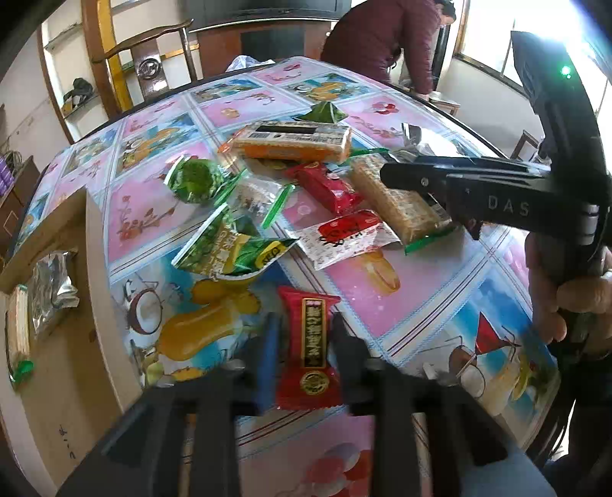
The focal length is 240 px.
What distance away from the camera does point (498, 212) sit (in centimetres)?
7.4

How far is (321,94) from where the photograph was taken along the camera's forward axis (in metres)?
0.325

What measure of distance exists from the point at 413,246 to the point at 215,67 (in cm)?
164.5

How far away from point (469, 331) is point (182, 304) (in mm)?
192

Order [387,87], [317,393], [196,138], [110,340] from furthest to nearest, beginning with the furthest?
[387,87]
[196,138]
[110,340]
[317,393]

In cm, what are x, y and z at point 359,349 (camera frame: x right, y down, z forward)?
(2.1, 3.6, 8.5)

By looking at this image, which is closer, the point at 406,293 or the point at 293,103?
the point at 406,293

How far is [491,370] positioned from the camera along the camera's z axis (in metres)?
0.109

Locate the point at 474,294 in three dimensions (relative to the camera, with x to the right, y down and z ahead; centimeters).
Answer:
(12.6, 2.8, 14.1)

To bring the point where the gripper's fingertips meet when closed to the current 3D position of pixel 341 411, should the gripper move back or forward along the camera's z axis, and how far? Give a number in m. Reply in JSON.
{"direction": "back", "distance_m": 0.027}

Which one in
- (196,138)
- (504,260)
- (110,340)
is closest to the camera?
(110,340)

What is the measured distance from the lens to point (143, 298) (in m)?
0.134

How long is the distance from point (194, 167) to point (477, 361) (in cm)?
25.1

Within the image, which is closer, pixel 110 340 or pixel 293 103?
pixel 110 340

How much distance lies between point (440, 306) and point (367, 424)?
89 mm

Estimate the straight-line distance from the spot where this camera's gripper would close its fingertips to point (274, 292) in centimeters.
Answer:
2.5

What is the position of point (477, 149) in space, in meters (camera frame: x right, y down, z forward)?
(0.248, -0.155, 0.244)

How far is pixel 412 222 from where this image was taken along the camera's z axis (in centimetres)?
15.1

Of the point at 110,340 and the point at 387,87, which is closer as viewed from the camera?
the point at 110,340

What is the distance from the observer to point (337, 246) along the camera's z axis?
13.8 cm

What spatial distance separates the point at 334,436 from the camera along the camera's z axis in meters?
0.096

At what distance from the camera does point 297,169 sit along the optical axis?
186 mm

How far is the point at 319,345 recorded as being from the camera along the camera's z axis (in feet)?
0.337

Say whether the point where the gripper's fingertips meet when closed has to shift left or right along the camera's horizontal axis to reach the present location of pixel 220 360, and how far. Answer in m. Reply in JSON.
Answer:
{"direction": "left", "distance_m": 0.047}

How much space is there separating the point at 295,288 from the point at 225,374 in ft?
0.256

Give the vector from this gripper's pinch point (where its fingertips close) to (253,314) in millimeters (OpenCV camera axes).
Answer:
(-30, -1, 2)

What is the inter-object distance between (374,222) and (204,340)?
128mm
